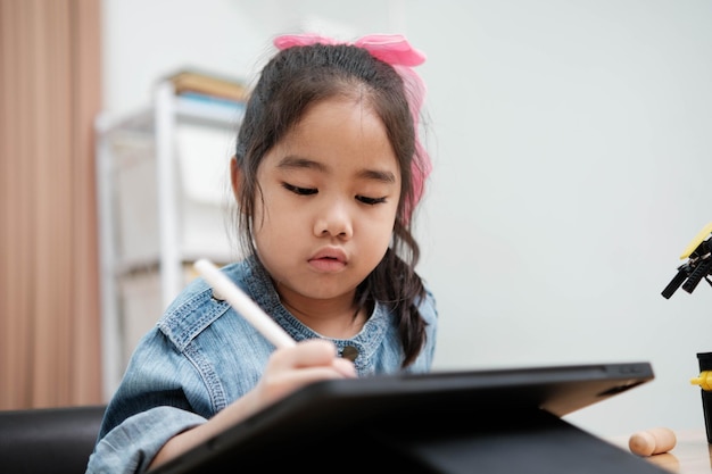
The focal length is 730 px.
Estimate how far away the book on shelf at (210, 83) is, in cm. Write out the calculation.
Endpoints: (163, 79), (248, 89)
Actual size: about 21.2 cm
Size in pixels = sqrt((248 - 163)^2 + (89 - 79)^2) = 86 px
Depth = focal length * actual size / size in pixels = 730 * 21.2 / 86 = 180.0 cm
